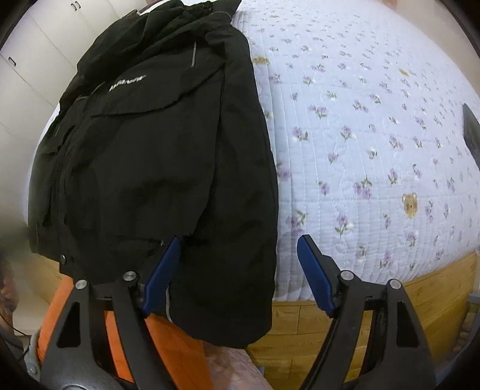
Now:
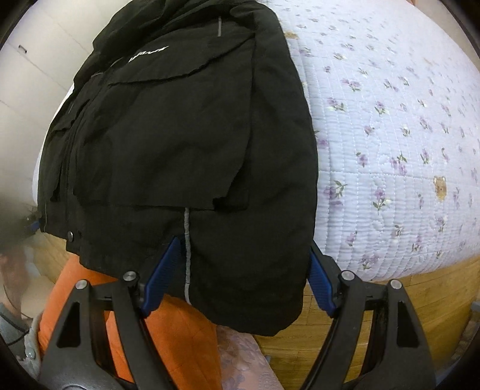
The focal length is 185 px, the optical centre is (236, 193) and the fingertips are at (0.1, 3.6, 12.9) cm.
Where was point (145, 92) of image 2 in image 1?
[125, 125]
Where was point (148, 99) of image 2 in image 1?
[128, 133]
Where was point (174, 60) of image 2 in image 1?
[151, 91]
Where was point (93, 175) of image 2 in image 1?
[81, 205]
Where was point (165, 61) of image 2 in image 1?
[143, 92]
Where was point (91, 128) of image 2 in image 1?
[78, 159]
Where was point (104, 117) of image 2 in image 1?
[89, 149]
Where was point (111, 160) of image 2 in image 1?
[97, 192]
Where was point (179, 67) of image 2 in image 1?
[155, 100]
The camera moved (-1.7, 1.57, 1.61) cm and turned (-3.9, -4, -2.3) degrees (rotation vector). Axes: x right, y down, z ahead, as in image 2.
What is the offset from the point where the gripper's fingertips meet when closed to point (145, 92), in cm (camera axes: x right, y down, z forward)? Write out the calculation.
Match in image 1: (125, 125)
Lens distortion: too large to triangulate
Estimated depth ≈ 14.1 cm
Right of the camera ≈ -8.8 cm
Down from the camera ≈ -9.6 cm
Offset = (right, down, depth) − fingertips = (-8.8, -9.6, 14.1) − (0.1, 3.6, 12.9) = (-8.9, -13.2, 1.2) cm
Would the fingertips close on that exact spot? no
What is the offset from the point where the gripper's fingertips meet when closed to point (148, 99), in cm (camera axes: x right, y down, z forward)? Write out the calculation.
Match in image 1: (128, 133)
Lens distortion: too large to triangulate
Estimated depth ≈ 13.6 cm
Right of the camera ≈ -8.0 cm
Down from the camera ≈ -8.4 cm
Offset = (right, down, depth) − fingertips = (-8.0, -8.4, 13.6) − (0.1, 3.6, 12.9) = (-8.1, -12.0, 0.7) cm
Would the fingertips close on that exact spot? no
